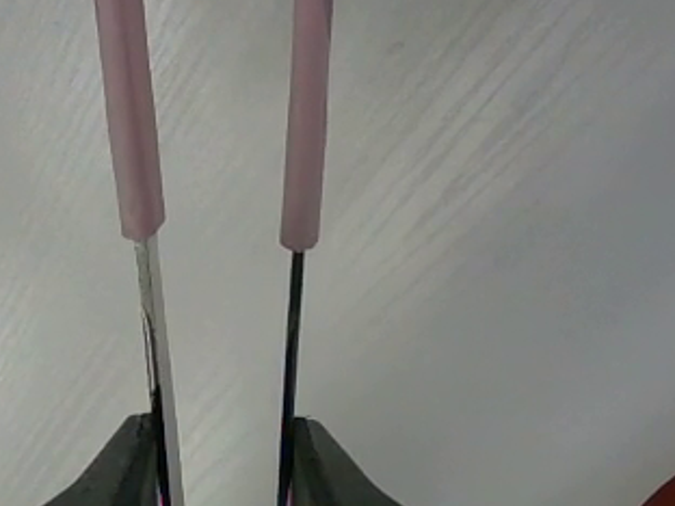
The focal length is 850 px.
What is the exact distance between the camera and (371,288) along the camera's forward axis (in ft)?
0.753

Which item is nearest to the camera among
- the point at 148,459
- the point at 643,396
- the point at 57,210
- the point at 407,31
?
the point at 148,459

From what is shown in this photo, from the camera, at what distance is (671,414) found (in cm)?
26.2

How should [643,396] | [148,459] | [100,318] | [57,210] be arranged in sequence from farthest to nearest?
[643,396], [100,318], [57,210], [148,459]

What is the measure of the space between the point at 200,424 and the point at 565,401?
0.361 ft

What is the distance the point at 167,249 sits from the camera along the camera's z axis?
220mm

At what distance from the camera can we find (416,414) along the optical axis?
25.8 centimetres

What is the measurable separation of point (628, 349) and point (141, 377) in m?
0.139

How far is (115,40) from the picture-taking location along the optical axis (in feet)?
0.385

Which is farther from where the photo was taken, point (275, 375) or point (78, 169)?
point (275, 375)

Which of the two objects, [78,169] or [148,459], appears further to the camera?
[78,169]

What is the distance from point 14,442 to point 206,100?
0.139 metres

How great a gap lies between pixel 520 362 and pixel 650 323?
0.035 metres

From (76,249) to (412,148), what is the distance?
90 mm

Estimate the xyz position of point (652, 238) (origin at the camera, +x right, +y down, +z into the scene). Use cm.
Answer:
(7.8, -0.3, 22.3)

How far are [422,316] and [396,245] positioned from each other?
25 millimetres

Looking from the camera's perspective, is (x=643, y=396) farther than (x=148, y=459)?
Yes

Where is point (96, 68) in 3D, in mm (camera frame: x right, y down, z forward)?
(-55, -42, 190)

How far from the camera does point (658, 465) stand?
275 mm

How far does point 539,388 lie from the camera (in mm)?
253

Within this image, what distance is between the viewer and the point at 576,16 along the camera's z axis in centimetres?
18.8

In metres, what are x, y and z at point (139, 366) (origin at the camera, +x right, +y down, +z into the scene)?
(-0.058, 0.033, 0.244)

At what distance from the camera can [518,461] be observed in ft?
0.893
